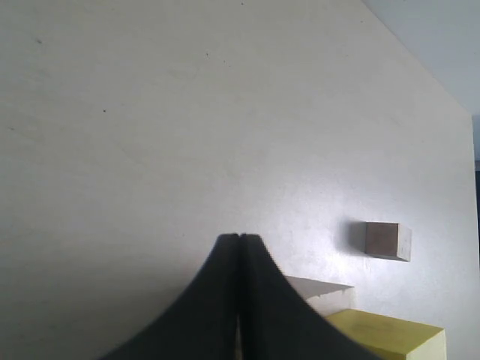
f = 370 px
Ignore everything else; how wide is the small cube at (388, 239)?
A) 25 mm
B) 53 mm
B) 53 mm
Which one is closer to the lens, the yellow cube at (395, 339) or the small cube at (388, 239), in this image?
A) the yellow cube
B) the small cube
A) the yellow cube
